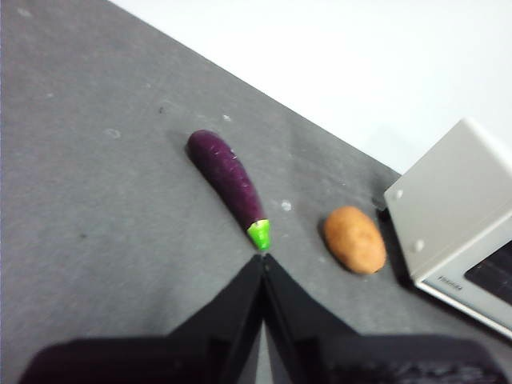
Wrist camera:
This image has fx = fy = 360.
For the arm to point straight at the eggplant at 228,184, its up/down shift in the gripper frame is 6.2 centimeters down.
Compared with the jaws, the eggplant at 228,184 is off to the left.
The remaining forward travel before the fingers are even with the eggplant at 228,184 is 27.8 centimeters.
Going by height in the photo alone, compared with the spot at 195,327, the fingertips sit higher.
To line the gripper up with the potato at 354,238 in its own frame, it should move 10.9 centimeters to the right and 13.3 centimeters down.
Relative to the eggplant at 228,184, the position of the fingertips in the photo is lower.
